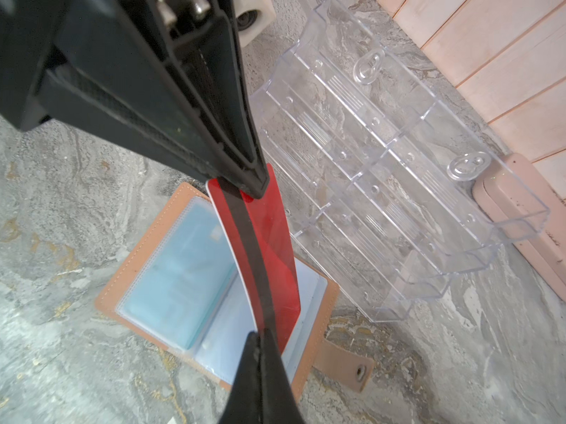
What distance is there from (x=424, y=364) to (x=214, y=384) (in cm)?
18.5

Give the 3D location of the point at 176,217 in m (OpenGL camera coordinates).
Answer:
(-0.087, -0.004, -0.184)

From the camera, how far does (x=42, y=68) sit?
0.196ft

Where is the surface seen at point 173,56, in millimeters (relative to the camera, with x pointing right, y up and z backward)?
(-33, 43, -67)

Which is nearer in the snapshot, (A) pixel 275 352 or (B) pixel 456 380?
(A) pixel 275 352

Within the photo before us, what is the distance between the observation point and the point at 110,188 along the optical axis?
0.179m

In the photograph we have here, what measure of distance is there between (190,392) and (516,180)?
379 millimetres

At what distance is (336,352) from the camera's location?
0.199 m

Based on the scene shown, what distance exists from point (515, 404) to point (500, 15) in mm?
408

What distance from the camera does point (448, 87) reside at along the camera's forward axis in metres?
0.355

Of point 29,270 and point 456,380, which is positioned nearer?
point 29,270

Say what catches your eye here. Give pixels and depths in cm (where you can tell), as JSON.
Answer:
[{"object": "light blue credit card", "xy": [176, 264], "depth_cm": 17.1}, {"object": "clear acrylic slotted rack", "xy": [394, 176]}, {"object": "longer pale pink case", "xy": [541, 239], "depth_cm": 29.0}, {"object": "red credit card", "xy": [275, 256]}]

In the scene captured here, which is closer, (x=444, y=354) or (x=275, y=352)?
(x=275, y=352)

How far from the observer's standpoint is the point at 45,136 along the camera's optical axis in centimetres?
17.2

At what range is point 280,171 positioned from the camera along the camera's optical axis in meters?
0.233

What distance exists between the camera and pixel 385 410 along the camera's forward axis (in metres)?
0.204

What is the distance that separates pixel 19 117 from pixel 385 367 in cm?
27.3

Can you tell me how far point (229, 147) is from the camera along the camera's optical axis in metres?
0.092
